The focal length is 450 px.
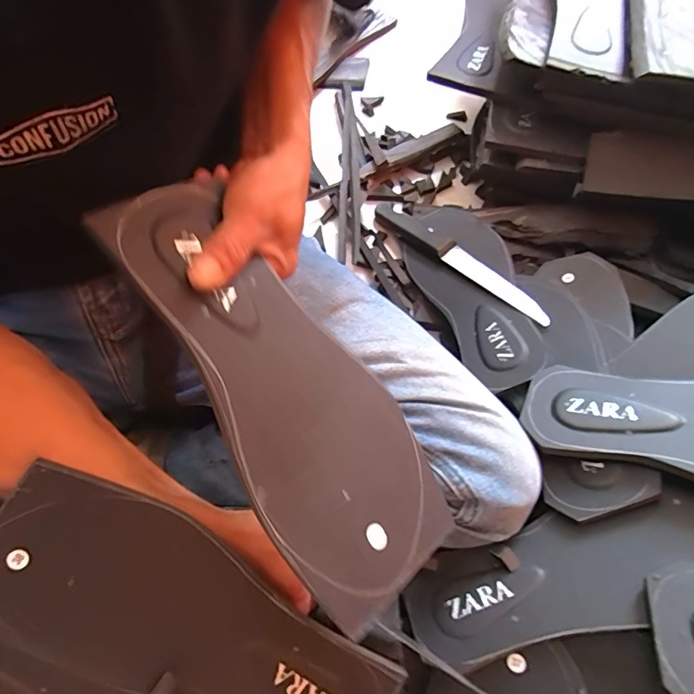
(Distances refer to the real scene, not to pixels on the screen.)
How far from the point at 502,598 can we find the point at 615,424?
0.488ft

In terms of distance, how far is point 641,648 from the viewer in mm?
280

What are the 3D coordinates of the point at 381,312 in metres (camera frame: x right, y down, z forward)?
(0.030, -0.030, 0.390)

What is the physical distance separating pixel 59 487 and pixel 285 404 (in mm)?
132

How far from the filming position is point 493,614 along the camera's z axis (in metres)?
0.31

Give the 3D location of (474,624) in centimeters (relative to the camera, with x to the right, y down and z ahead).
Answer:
(8.8, 19.1, 31.1)

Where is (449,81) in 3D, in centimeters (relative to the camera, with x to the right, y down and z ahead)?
(11.7, -30.1, 51.4)

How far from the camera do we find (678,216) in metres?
0.46

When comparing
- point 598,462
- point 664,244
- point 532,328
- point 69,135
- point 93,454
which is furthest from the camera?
point 664,244

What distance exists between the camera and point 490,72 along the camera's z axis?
0.52 meters

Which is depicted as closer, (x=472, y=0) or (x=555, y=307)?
(x=555, y=307)

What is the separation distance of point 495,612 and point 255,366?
236 millimetres

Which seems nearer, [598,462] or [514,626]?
[514,626]

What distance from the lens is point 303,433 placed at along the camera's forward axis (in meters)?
0.26

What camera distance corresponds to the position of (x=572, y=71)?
1.434 ft

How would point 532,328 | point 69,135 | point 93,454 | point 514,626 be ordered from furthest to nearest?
point 532,328
point 514,626
point 93,454
point 69,135

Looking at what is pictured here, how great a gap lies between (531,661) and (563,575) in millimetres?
59

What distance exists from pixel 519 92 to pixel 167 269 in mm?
443

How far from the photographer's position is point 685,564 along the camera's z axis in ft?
0.91

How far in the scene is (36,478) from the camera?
246 millimetres

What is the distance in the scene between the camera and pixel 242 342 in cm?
25.9

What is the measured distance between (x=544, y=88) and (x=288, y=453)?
476 mm

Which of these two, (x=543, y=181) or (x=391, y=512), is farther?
(x=543, y=181)
